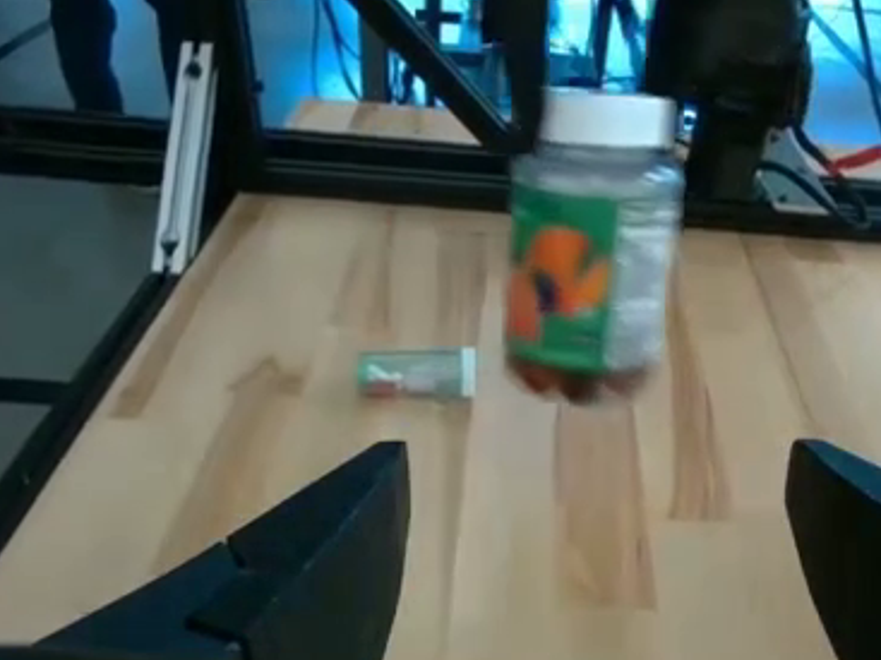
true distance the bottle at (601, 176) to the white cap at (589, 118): 2.0 cm
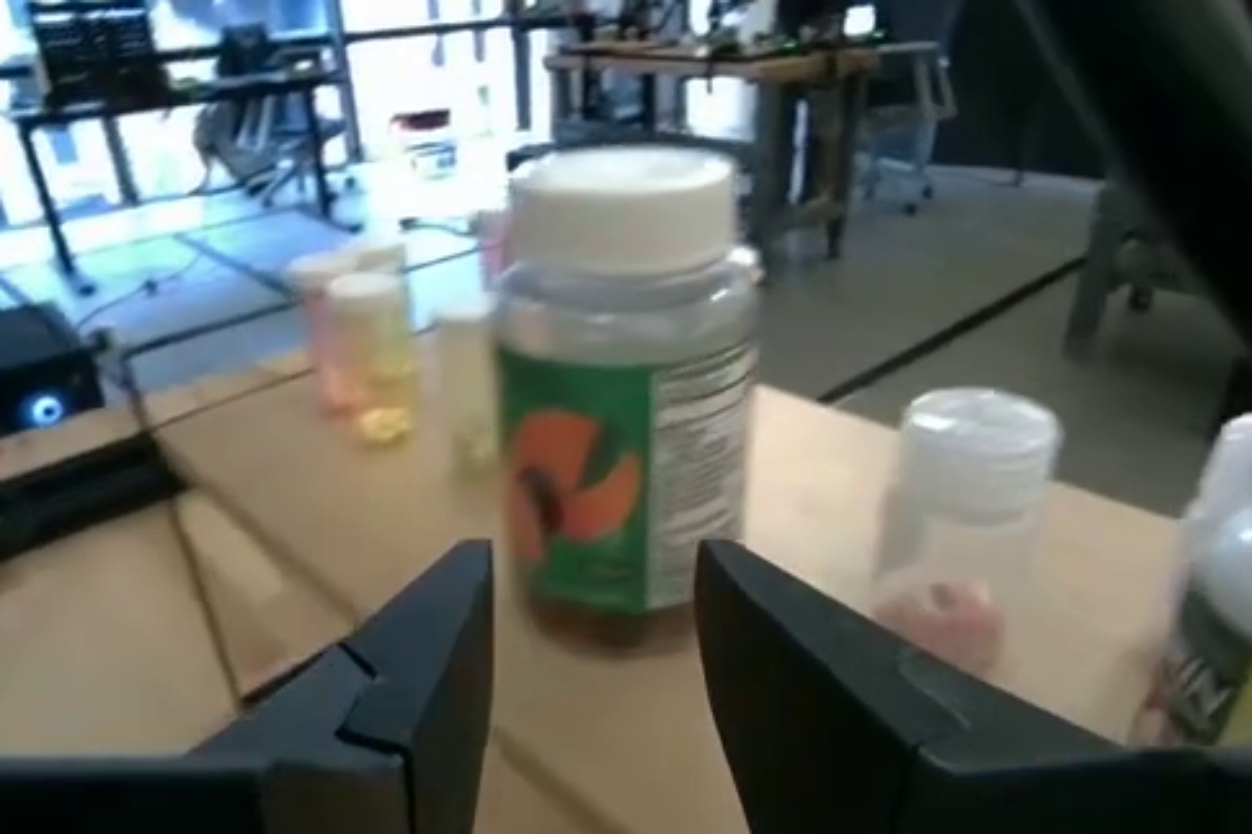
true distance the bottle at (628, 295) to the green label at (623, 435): 2.9 cm
